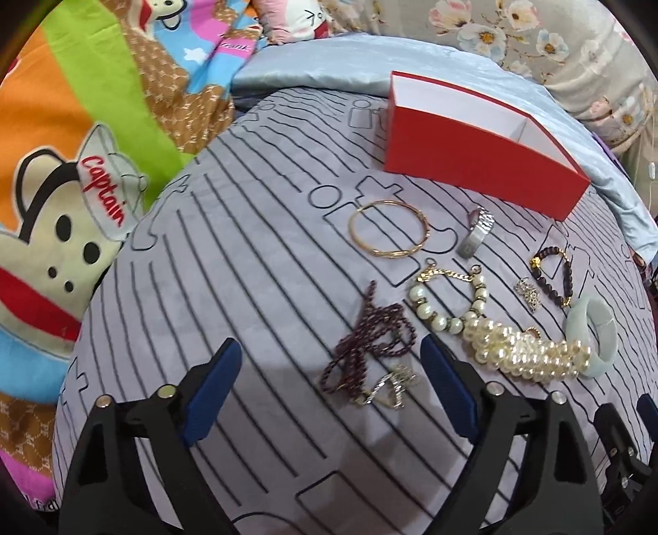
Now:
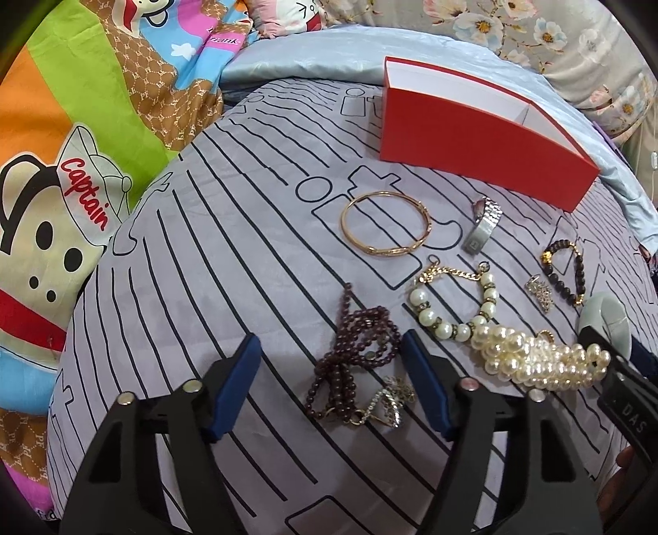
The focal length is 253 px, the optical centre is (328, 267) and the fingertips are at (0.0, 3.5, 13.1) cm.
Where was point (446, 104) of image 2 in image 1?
[446, 122]
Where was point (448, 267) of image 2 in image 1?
[443, 269]
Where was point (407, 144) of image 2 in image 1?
[410, 157]
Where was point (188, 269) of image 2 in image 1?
[209, 264]
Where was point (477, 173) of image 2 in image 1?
[474, 184]
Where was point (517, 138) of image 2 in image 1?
[512, 154]
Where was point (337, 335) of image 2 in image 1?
[352, 327]
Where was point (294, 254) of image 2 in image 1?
[308, 254]
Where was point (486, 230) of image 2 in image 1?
[479, 236]
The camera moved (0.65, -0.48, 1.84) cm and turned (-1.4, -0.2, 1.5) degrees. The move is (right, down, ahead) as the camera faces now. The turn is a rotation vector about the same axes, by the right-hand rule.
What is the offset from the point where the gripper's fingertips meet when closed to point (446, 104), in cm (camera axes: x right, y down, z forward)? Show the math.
Same point in image 1: (446, 122)
Lens distortion: too large to triangulate
Depth ≈ 13.8 cm
Right of the camera ≈ 8.3 cm
Down from the camera ≈ -11.6 cm
Offset = (right, down, depth) − fingertips = (8.3, -11.6, 13.8) − (0.0, 3.5, 13.1) = (8.3, -15.1, 0.7) cm
Between the fingers? no
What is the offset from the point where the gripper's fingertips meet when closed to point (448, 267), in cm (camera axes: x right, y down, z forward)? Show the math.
Same point in image 1: (443, 269)
Lens distortion: small
Corrected for the turn = (443, 269) rotated by (1.4, 0.2, -1.5) degrees = (444, 260)
Disparity in y = 260 − 267 = -7 px, too small to triangulate
Depth ≈ 14.1 cm
Right of the camera ≈ 7.2 cm
Down from the camera ≈ 0.0 cm
Offset = (right, down, depth) − fingertips = (7.2, 0.0, 14.1) − (0.0, 3.5, 13.1) = (7.2, -3.5, 1.0) cm
Between the fingers? no
